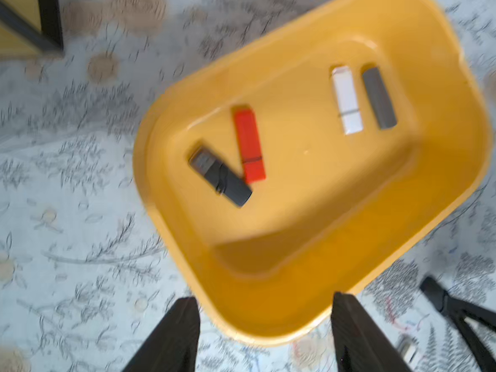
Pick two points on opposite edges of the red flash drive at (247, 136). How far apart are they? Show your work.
Actual size ≈ 5.5 cm
Edge pixels: (242, 109), (256, 180)
Apparent size = √((256 − 242)² + (180 − 109)²) = 72 px
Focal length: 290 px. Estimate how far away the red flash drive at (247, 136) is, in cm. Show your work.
Distance from the camera = focal length × actual size ÷ apparent size = 290 × 5.5 ÷ 72 = 22.2 cm
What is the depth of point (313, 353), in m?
0.25
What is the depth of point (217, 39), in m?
0.23
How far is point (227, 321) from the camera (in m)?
0.17
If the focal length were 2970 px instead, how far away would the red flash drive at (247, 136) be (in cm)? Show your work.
Distance from the camera = focal length × actual size ÷ apparent size = 2970 × 5.5 ÷ 72 = 226.9 cm
